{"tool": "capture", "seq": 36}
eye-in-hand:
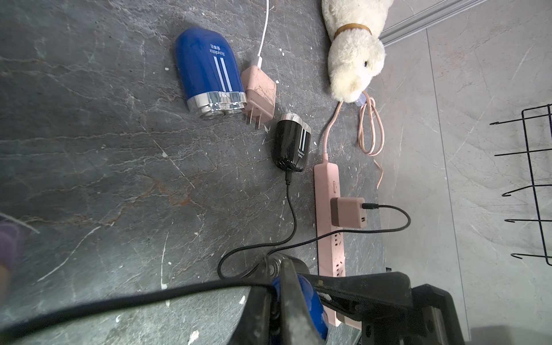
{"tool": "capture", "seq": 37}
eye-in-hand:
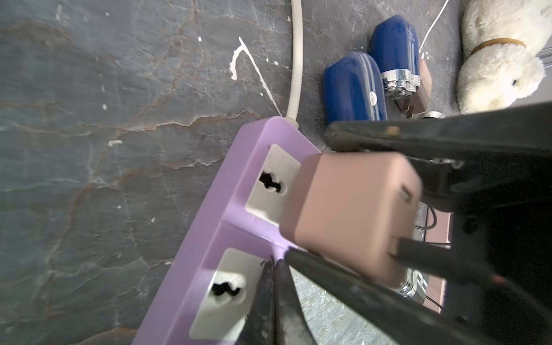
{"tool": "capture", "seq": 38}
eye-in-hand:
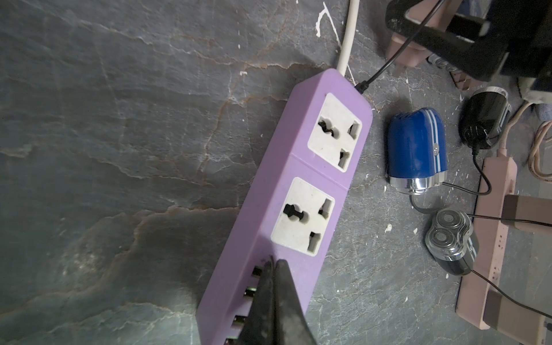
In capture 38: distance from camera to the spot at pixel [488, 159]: 11.9 inches
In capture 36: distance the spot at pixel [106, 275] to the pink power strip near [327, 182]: 10.7 inches
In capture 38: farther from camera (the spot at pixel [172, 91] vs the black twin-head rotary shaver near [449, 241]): the black twin-head rotary shaver near [449, 241]
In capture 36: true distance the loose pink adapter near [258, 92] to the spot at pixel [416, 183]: 25.0 inches
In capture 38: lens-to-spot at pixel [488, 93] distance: 9.5 inches
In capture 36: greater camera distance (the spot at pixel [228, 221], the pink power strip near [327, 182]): the pink power strip near [327, 182]
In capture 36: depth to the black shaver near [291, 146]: 9.4 inches
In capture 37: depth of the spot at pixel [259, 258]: 3.4 inches
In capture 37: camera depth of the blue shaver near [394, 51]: 6.8 inches
